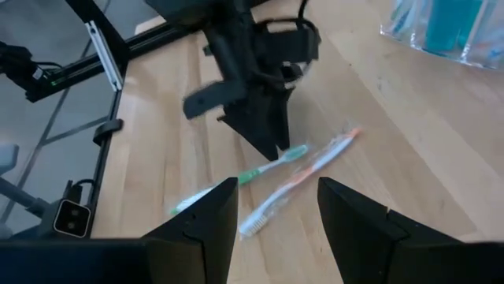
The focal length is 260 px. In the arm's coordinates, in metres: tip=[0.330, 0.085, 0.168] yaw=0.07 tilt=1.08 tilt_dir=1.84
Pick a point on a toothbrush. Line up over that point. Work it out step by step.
Toothbrush: pixel (263, 213)
Spot straight below the gripper: (330, 273)
Gap right in the picture ≈ -0.061 m
Gap up in the picture ≈ 0.064 m
Picture right, in the arm's axes = (cos(yaw), sin(yaw)) = (cos(0.07), sin(0.07)) = (0.998, 0.070)
Picture up, in the arm's axes = (-sin(yaw), cos(yaw)) = (-0.070, 0.998)
Move = gap right × picture right + gap up × picture up = -0.061 × (0.998, 0.070) + 0.064 × (-0.070, 0.998) = (-0.065, 0.060) m
New position = tip + move = (0.330, 0.085) + (-0.065, 0.060) = (0.265, 0.145) m
Distance to move = √((-0.065)² + 0.060²) = 0.088 m
Lined up before moving (within 0.02 m)? 0.088 ≥ 0.02, so no
